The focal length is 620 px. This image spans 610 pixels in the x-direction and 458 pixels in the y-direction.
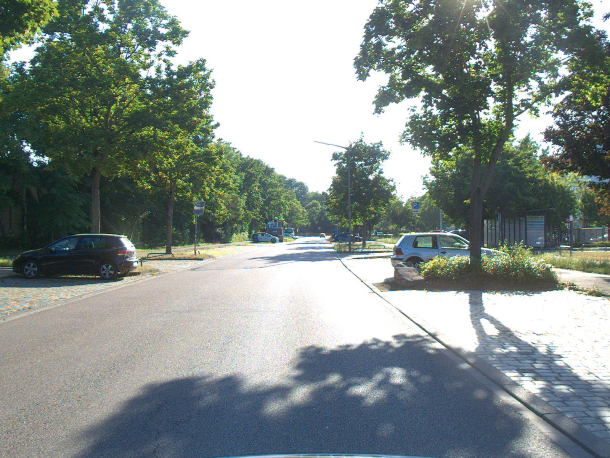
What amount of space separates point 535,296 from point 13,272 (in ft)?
63.9

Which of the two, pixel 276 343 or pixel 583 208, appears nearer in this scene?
pixel 276 343

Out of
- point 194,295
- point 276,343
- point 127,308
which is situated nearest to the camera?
point 276,343

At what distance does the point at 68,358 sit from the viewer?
25.4 feet

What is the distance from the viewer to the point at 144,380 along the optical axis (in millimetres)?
6463

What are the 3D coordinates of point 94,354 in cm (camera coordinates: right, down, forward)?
(-275, 156, 802)

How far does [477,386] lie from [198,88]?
64.5 ft

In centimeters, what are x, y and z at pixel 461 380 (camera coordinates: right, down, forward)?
(167, 154, 661)

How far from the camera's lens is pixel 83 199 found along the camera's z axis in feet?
131

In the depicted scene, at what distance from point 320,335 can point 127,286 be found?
11639mm

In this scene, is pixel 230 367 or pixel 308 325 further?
pixel 308 325

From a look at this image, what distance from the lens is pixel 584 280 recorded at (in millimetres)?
17509

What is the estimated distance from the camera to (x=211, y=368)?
7033mm

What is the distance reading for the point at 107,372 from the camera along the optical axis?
6.89 meters

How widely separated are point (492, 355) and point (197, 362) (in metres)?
3.69

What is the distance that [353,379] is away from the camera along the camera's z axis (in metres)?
6.55

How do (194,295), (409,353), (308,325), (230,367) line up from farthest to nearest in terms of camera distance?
(194,295)
(308,325)
(409,353)
(230,367)

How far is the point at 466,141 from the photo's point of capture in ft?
58.7

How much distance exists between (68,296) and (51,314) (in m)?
3.65

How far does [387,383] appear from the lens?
6.50 m

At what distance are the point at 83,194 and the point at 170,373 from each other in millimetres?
37006

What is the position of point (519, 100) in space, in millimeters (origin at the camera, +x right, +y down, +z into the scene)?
(6966, -3962, 20065)

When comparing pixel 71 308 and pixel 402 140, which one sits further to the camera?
pixel 402 140
